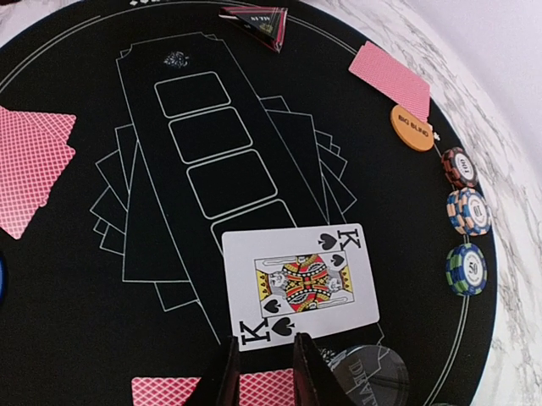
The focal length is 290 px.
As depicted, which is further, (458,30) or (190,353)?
(458,30)

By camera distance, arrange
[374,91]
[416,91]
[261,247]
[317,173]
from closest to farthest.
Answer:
[261,247]
[317,173]
[374,91]
[416,91]

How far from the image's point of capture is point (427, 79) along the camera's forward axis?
0.942 ft

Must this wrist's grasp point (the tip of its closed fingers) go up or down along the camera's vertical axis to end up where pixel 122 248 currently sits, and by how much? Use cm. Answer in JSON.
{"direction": "up", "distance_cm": 2.8}

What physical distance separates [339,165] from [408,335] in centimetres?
12.3

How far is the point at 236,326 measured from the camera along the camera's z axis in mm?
137

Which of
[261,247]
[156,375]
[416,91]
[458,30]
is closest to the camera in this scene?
[156,375]

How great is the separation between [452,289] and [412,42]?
1.045ft

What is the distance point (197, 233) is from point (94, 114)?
0.337 feet

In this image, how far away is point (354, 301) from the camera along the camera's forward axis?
158 mm

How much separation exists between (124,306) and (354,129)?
0.631 ft

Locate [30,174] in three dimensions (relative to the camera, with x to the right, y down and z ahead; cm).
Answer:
(-13.7, -1.5, 13.3)

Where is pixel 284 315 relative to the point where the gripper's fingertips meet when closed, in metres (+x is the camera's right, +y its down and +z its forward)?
(0.009, 0.009, 0.051)

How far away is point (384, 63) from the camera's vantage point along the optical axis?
262 millimetres

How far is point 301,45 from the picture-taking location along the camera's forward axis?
0.236 metres

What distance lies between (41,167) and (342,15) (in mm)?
337

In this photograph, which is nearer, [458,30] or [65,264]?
[65,264]

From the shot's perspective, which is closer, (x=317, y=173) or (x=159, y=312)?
(x=159, y=312)

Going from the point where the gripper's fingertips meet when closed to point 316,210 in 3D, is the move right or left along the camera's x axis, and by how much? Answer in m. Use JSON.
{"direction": "right", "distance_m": 0.030}

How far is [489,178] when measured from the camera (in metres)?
0.255

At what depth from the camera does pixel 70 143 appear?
148 mm

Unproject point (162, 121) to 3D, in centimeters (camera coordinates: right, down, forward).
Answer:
(-6.3, -4.9, 17.0)

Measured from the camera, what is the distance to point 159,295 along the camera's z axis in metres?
0.132

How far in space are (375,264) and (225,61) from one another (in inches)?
7.06

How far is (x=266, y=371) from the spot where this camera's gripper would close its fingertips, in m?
0.051

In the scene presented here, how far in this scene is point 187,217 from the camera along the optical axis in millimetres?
152

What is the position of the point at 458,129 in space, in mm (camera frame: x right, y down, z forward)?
(215, -79, 268)
